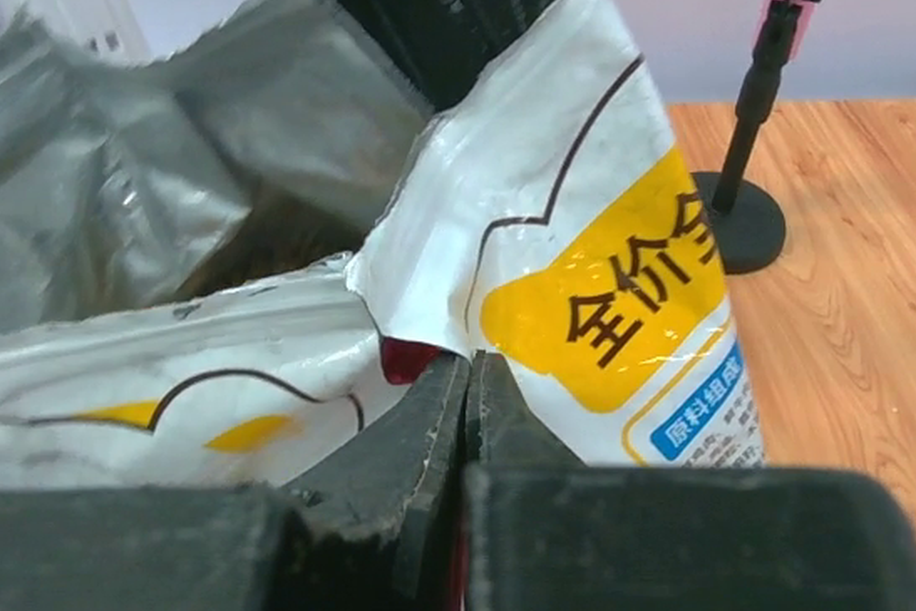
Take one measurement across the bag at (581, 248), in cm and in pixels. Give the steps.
Real size: about 7.5 cm
Opposite edges: (383, 330), (700, 200)
Apparent size = sqrt((700 - 383)^2 + (330 - 200)^2) = 343 px
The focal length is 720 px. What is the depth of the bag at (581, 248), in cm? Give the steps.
Depth = focal length * real size / apparent size = 720 * 7.5 / 343 = 15.7 cm
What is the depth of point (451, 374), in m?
0.126
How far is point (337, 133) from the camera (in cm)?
18.9
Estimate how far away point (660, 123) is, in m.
0.152
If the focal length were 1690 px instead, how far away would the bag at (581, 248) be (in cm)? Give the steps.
Depth = focal length * real size / apparent size = 1690 * 7.5 / 343 = 37.0 cm
